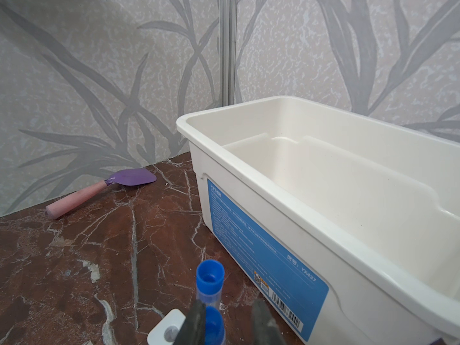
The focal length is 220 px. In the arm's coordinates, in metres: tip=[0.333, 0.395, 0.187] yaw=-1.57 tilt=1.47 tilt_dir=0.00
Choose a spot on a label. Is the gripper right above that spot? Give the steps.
Label: at (292, 287)
Spot straight below the gripper: (223, 325)
Error right in the image ≈ 0.067 m
Error up in the image ≈ 0.074 m
Image right, in the arm's axes = (cos(yaw), sin(yaw)) = (cos(-1.57), sin(-1.57)) = (0.001, -1.000)
Image up, in the arm's axes = (-sin(yaw), cos(yaw)) = (1.000, 0.001)
Move = error right × image right + error up × image up = 0.067 × (0.001, -1.000) + 0.074 × (1.000, 0.001) = (0.074, -0.067) m
New position = tip + move = (0.333, 0.395) + (0.074, -0.067) = (0.407, 0.328) m
Length of the move = √(0.074² + (-0.067)²) = 0.100 m
Lined up (within 0.02 m)? 0.100 ≥ 0.02, so no
